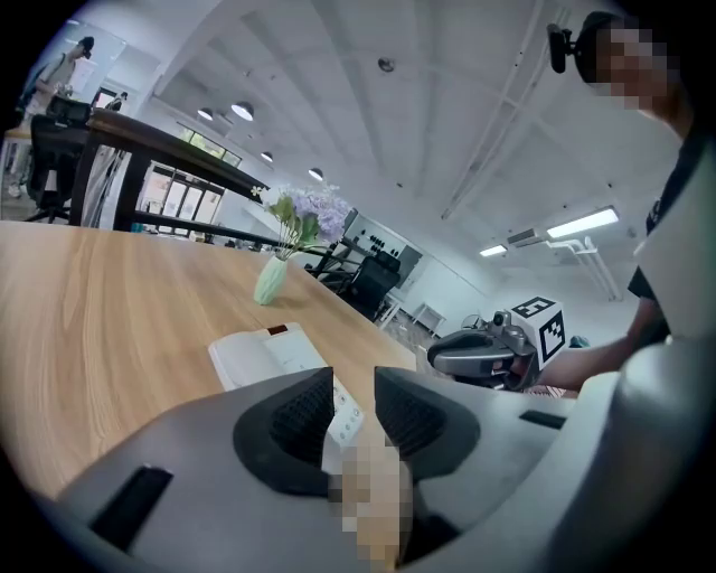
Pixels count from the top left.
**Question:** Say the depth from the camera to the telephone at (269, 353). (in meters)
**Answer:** Looks like 0.199 meters.

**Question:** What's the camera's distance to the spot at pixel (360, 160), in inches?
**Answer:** Roughly 177.6 inches from the viewpoint.

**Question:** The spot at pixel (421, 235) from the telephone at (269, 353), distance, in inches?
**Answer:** The distance is about 223.0 inches.

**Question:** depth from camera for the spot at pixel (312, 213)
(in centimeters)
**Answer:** 27.6 centimeters.

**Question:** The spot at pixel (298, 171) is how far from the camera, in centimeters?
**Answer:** That's 552.3 centimeters.

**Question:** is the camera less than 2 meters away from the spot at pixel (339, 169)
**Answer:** No.

